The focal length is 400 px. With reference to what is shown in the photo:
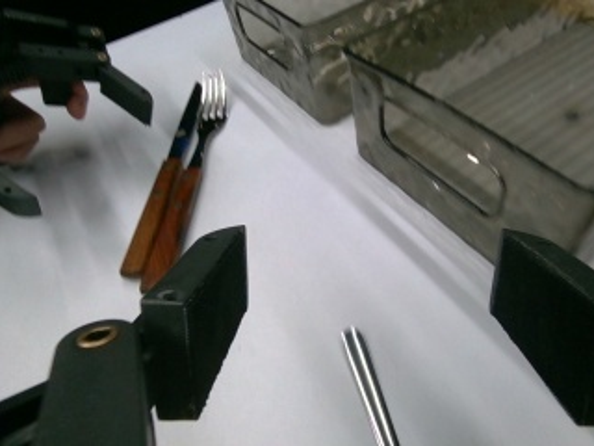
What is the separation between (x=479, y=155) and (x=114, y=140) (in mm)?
294

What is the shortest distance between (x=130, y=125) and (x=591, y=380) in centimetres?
36.7

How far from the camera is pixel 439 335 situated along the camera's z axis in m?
0.19

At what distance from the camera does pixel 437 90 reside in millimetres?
287

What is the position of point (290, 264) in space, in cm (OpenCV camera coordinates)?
(-0.3, 2.4, 23.0)

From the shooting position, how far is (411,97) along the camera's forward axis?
18.8 cm

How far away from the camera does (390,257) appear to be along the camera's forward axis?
218 mm

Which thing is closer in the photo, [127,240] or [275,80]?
[127,240]

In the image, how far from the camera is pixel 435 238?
219 mm

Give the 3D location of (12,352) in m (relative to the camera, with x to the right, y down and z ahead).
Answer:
(-0.156, 0.071, 0.234)

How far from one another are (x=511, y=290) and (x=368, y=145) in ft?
0.58

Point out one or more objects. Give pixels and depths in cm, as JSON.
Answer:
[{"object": "fork", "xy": [208, 106], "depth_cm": 34.7}]

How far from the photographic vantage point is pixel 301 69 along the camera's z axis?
281 millimetres

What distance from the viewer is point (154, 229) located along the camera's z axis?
256mm

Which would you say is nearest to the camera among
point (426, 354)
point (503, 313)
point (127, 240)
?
point (503, 313)

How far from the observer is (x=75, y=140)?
1.175 feet

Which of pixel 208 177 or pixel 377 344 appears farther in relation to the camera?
pixel 208 177

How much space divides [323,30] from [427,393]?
0.688 feet
